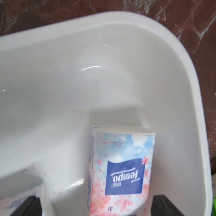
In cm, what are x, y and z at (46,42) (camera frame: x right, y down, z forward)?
(-3.0, -3.0, 7.6)

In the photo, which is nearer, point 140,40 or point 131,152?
point 140,40

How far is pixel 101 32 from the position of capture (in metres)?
0.08

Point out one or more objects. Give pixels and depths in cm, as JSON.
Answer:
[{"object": "white storage box", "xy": [188, 96], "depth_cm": 10.0}]

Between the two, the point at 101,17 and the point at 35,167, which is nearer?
the point at 101,17

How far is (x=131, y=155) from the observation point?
5.08 inches

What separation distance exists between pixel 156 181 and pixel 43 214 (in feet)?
0.34

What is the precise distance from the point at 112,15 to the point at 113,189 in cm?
11.6

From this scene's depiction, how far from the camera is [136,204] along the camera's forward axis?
0.14m

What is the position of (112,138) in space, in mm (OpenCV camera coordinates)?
(3, 23, 124)

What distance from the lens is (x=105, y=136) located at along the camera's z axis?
12.3 centimetres

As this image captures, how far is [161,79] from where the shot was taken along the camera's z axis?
112 mm

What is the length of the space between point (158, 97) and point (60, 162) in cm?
10.1

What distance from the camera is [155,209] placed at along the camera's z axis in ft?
0.30

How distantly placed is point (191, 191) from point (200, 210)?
0.039 ft

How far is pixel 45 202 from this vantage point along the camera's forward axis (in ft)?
0.42

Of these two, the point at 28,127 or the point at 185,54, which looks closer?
the point at 185,54

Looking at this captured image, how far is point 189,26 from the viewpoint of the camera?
6.59 inches
